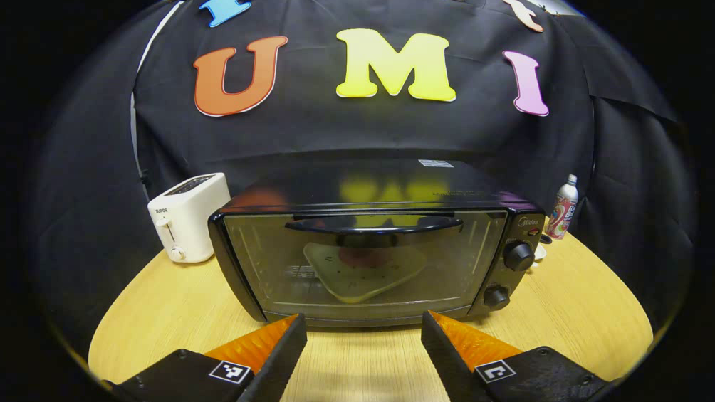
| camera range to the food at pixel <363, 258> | 19.0 centimetres |
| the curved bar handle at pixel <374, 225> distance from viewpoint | 15.6 centimetres |
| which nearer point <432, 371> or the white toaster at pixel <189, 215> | point <432, 371> |
